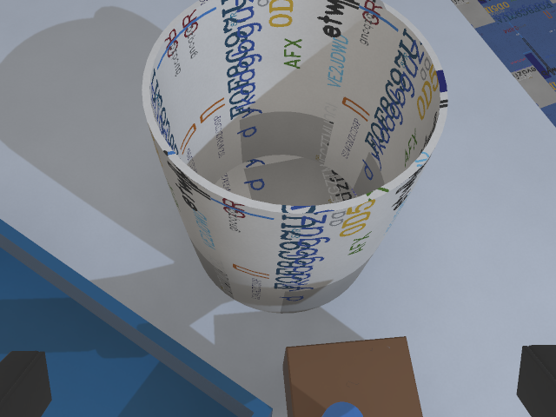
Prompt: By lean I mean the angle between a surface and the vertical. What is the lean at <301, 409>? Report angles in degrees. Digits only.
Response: 90

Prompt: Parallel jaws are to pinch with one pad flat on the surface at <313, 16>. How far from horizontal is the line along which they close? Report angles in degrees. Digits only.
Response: 1

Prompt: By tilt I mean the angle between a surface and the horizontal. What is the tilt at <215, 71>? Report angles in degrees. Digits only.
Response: 87

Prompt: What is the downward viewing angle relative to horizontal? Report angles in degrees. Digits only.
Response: 61

